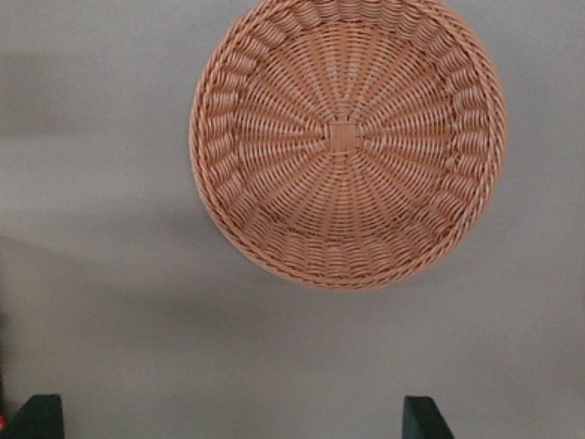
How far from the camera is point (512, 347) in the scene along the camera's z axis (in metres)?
0.64

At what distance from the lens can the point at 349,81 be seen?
0.56 metres

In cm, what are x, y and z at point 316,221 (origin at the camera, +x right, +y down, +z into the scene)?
(2.4, 0.2, 59.9)

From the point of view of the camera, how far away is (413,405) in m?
0.14

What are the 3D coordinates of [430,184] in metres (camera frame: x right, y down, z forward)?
(0.137, -0.035, 0.583)

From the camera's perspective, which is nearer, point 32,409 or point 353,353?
point 32,409

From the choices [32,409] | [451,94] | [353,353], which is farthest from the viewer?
[353,353]

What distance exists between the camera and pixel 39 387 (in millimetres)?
667

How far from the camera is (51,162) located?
0.60 m

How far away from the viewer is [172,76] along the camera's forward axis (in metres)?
0.58

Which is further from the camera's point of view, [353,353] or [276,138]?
[353,353]

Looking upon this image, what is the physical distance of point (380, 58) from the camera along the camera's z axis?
55.8 cm

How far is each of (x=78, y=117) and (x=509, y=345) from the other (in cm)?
52.3

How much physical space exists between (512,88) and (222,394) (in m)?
0.45

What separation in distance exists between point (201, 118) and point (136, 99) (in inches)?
3.72

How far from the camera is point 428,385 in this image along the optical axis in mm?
656

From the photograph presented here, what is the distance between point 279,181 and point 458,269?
0.21 metres

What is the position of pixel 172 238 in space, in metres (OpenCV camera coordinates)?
(-0.129, 0.020, 0.621)

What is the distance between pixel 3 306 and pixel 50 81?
0.850ft

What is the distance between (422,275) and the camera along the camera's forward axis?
0.62 meters

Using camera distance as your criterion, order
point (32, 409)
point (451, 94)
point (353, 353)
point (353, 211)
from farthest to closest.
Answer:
point (353, 353) > point (353, 211) > point (451, 94) > point (32, 409)

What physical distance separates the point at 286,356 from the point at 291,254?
0.14 m
